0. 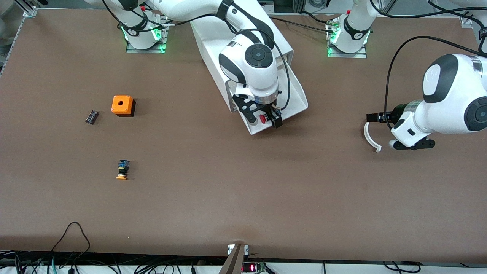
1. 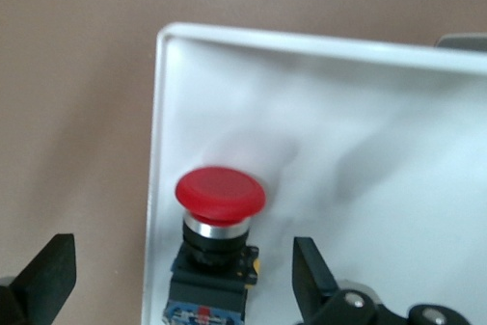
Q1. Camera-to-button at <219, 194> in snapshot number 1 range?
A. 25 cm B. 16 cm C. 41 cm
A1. B

